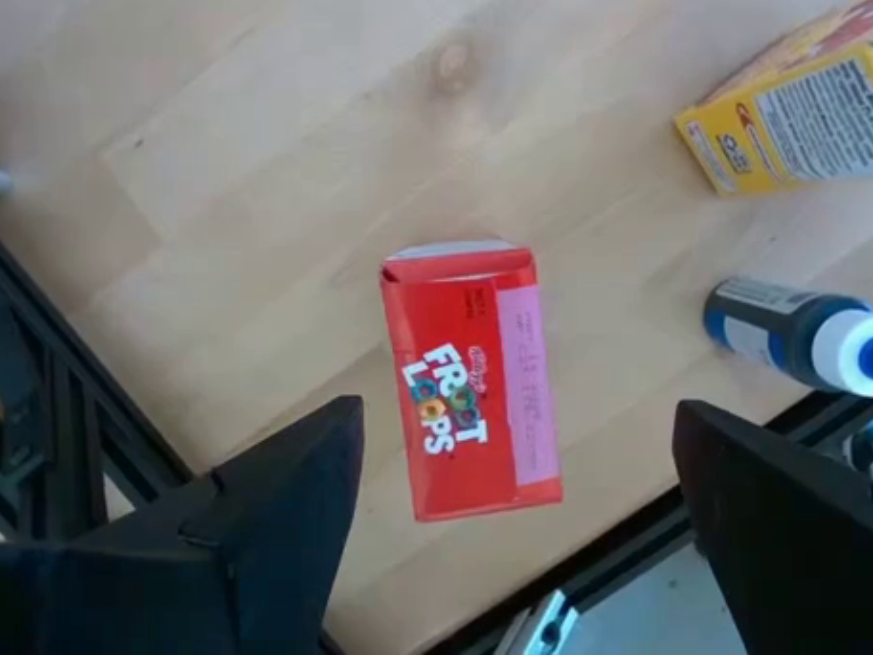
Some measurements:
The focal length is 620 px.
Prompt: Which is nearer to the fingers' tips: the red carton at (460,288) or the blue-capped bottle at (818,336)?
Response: The red carton

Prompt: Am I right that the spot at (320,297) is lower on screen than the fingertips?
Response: No

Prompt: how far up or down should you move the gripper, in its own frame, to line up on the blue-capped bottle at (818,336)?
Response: Down by 2.2 cm

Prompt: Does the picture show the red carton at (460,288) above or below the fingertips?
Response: Above

